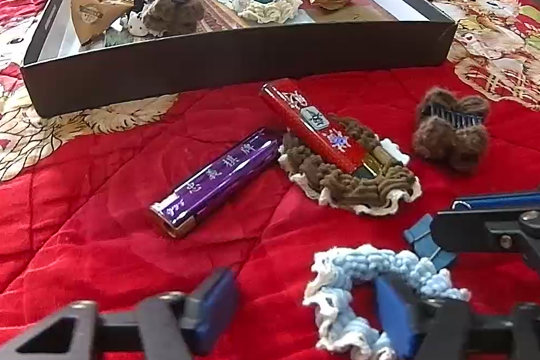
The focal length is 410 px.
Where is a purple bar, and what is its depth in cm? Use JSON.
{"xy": [196, 196], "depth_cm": 18.4}
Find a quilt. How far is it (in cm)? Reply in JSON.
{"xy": [4, 214], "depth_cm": 17.0}
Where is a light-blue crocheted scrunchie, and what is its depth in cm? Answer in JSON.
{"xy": [340, 268], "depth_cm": 15.5}
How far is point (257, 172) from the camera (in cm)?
20.6
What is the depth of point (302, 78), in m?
0.280
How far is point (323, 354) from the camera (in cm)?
14.4
